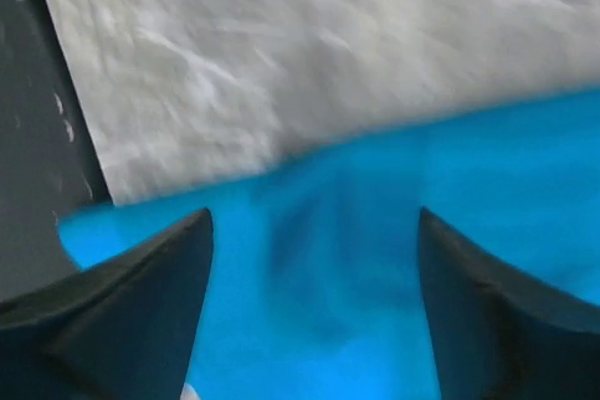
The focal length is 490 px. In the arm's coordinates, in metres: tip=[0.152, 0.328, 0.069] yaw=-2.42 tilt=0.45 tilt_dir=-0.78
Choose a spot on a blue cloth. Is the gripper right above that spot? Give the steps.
Blue cloth: at (589, 188)
Where the gripper would land: (322, 160)
Offset right in the picture: about 0.104 m
Offset up in the picture: about -0.009 m
Picture right, in the arm's axes = (cos(yaw), sin(yaw)) = (cos(-2.42), sin(-2.42)) = (-0.751, -0.661)
Picture up, in the arm's axes = (-sin(yaw), cos(yaw)) = (0.661, -0.751)
Move = offset right * picture right + offset up * picture up = 0.104 * (-0.751, -0.661) + (-0.009) * (0.661, -0.751) = (-0.084, -0.062) m
Goal = tip + move = (0.152, 0.328) + (-0.084, -0.062) = (0.068, 0.266) m
Length of the move = sqrt((-0.084)^2 + (-0.062)^2) = 0.104 m
Lined up (within 0.02 m)? 0.104 >= 0.02, so no
